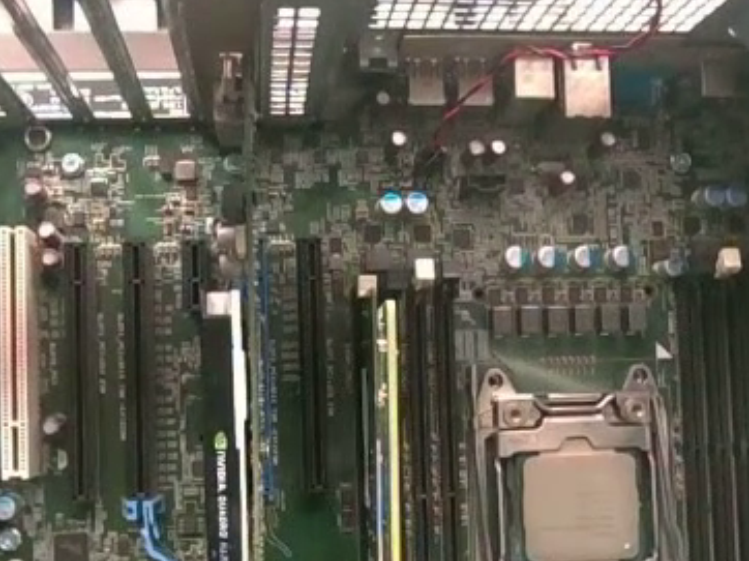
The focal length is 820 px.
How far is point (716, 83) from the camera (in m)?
0.296
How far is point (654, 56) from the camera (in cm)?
29.5
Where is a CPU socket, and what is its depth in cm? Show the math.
Location: (576, 526)
Edge pixels: (473, 512), (671, 495)
Span in pixels = √((671 - 473)² + (512 - 495)²) = 199 px
True span ≈ 7.6 cm
Distance from the camera = focal length · true span / span in pixels = 820 · 7.6 / 199 = 31.3 cm
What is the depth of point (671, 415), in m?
0.313
